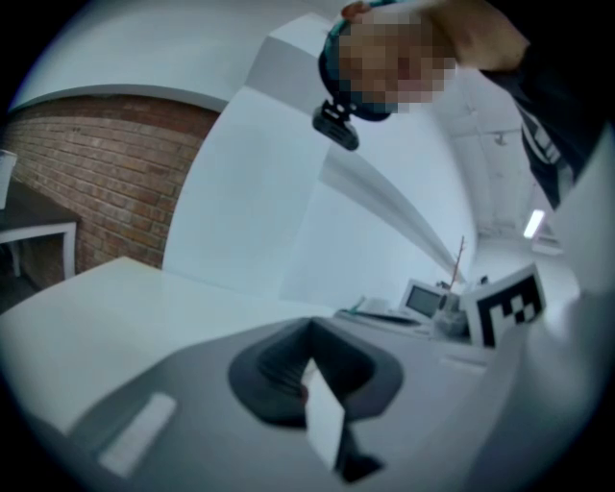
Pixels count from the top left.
[request] Which one is closer to the lens, the spot at pixel (340,149) or the spot at pixel (209,278), in this image?
[reply] the spot at pixel (209,278)
[request] What is the range offset of the spot at pixel (355,163) behind the spot at pixel (305,207)? Answer in centimeters.
[reply] 17.2 cm
[request] whether the spot at pixel (205,262) is farther from the viewer than the spot at pixel (370,247)
Answer yes or no.
[reply] no
[request] What's the z-distance of the spot at pixel (318,298) from the camera? Answer in centimeters.
[reply] 78.7 cm
[request] Give an estimate of the distance between the spot at pixel (209,278) and the spot at pixel (205,262). Answer in centimeters.
[reply] 5.1 cm
